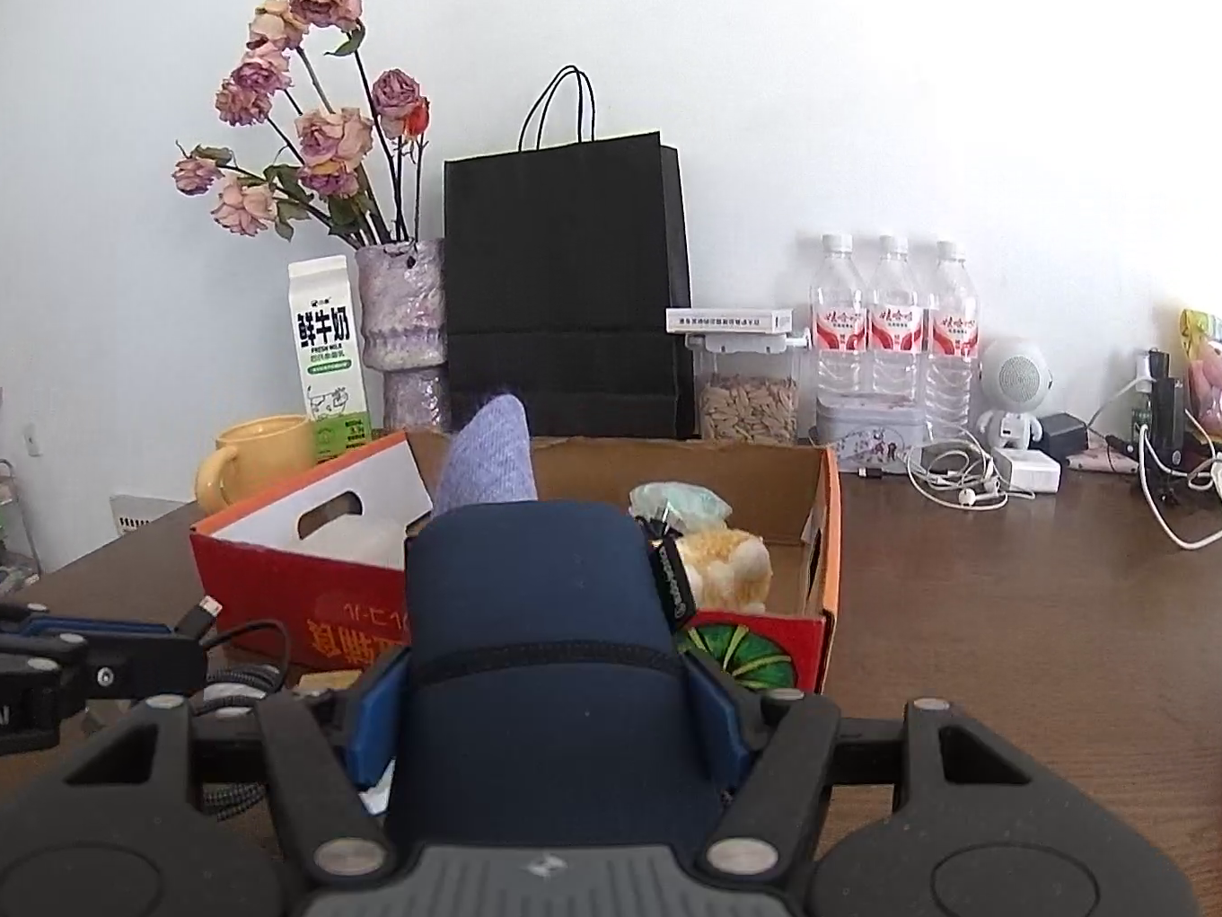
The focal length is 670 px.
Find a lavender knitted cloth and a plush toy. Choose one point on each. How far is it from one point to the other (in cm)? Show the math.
Lavender knitted cloth: at (490, 456), depth: about 32.7 cm
Plush toy: at (729, 569), depth: about 30.6 cm
Gap across the image: about 12.6 cm
Depth gap = 32.7 - 30.6 = 2.1 cm
Straight-line distance = sqrt(gap across the image^2 + depth gap^2) = sqrt(12.6^2 + 2.1^2) = 12.8 cm
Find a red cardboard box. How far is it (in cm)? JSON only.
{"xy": [256, 558], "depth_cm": 31.0}
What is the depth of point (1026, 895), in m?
0.041
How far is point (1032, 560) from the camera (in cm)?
37.5
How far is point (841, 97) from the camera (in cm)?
57.2
